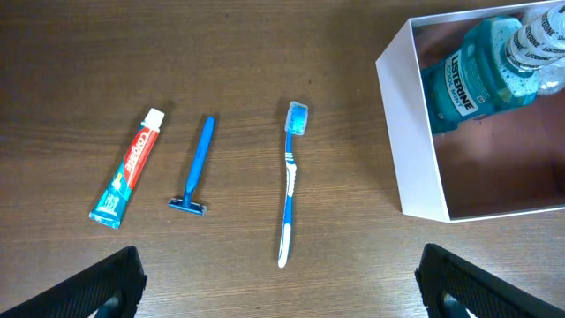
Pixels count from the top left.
How close are the fingertips to the toothbrush, distance-wise? Reply in plain English.
Looks like 25.3 cm.
fingertips—the toothpaste tube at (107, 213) distance? Reply in plain English.
30.0 cm from the fingertips.
How should the jaws travel relative to themselves to get to the mouthwash bottle? Reply in plain English.
Go 16.0 cm to the right, 2.7 cm up and 16.2 cm forward.
